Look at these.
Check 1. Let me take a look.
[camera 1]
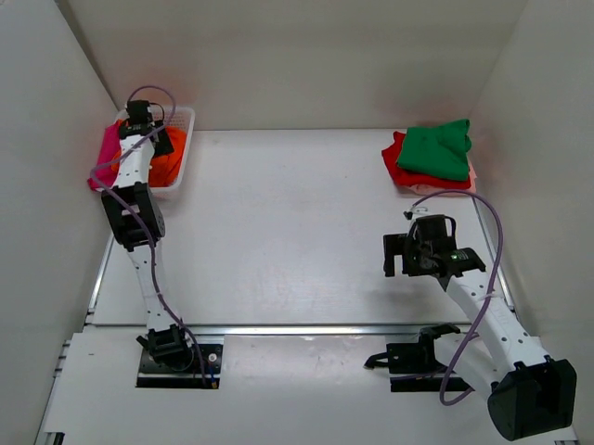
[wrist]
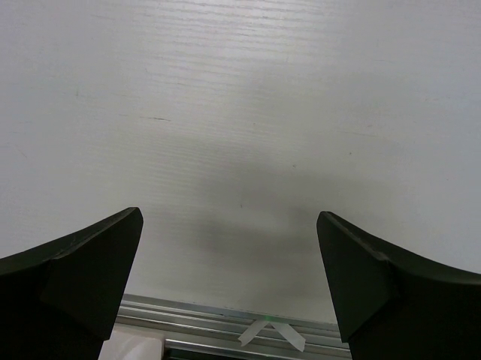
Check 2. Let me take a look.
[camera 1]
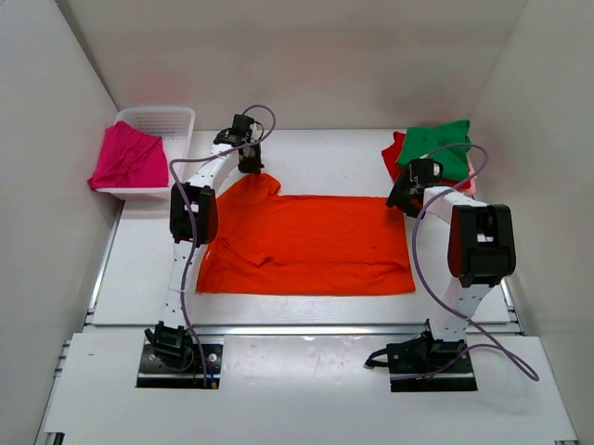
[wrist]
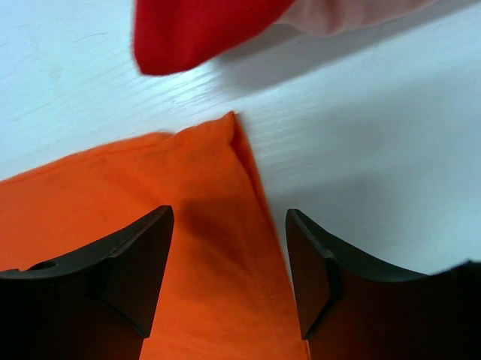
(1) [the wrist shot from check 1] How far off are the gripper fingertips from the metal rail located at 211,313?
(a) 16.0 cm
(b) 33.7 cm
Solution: (a)
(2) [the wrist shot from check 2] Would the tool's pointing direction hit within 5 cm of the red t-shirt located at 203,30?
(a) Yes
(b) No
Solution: (b)
